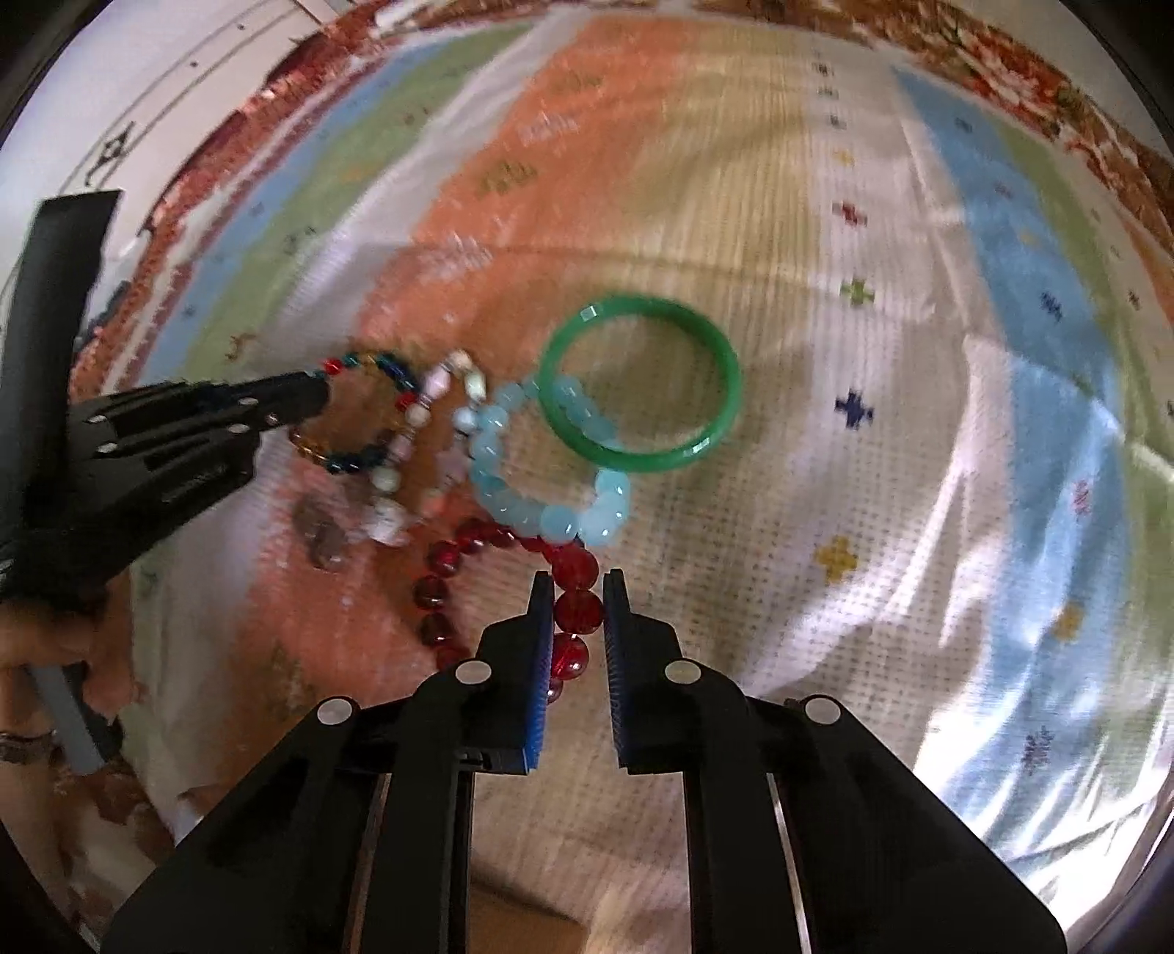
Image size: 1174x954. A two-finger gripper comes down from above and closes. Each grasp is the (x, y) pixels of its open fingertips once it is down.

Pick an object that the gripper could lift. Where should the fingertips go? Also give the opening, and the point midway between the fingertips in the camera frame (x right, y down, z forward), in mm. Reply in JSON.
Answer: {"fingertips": [[520, 396], [758, 365]], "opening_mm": 90, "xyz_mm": [20, -37, 161]}

